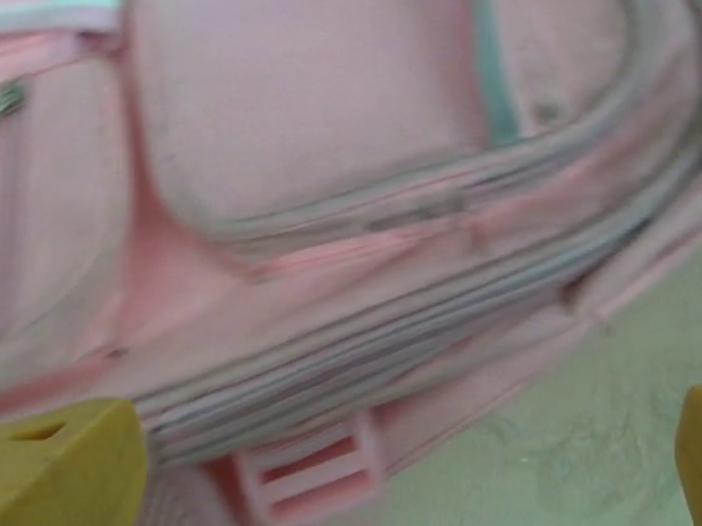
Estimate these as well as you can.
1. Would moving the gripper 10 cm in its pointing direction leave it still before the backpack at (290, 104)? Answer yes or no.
yes
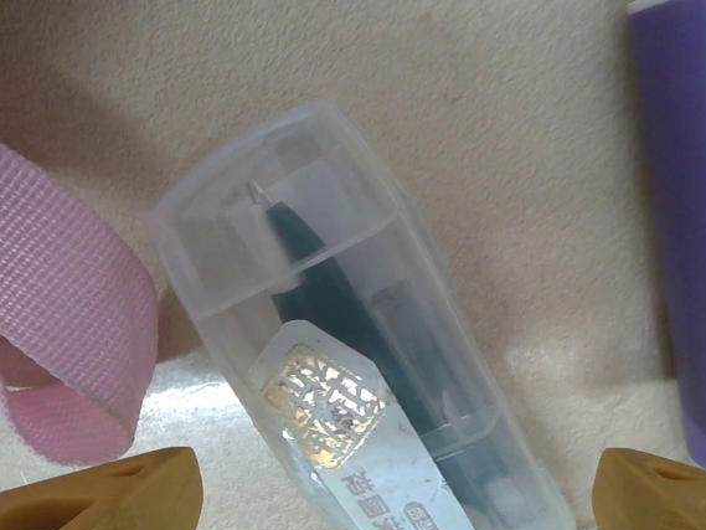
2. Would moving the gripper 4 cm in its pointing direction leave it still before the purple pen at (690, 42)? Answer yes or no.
no
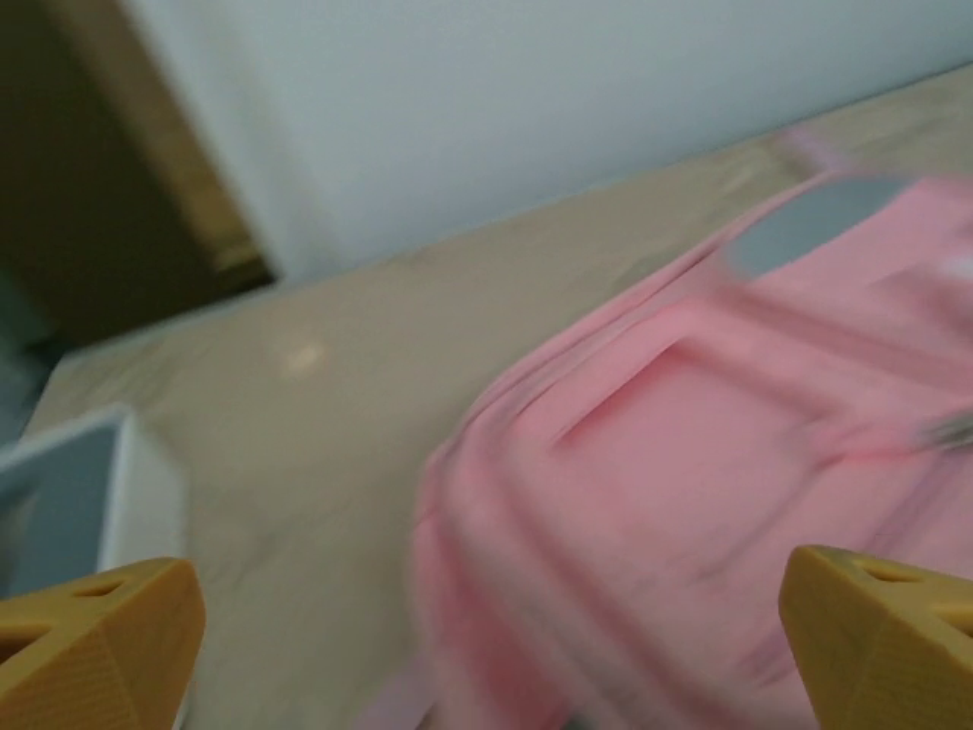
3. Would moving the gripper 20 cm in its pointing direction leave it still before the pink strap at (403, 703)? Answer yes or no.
no
